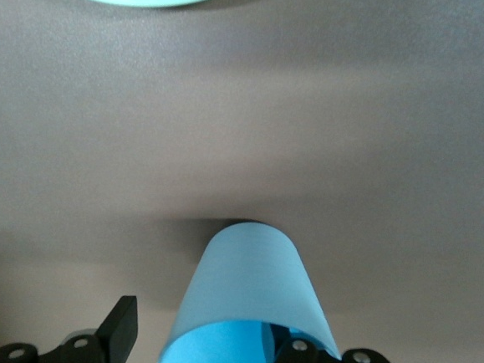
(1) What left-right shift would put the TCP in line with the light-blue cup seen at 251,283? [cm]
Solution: Close to 2.3cm right.
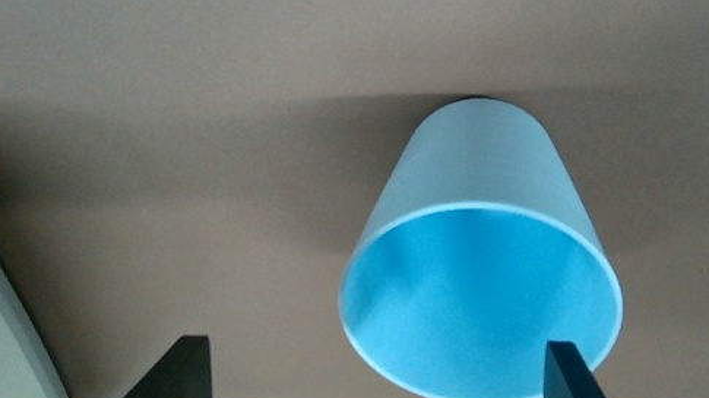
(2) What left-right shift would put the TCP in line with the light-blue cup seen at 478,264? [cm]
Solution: Close to 3.5cm right.
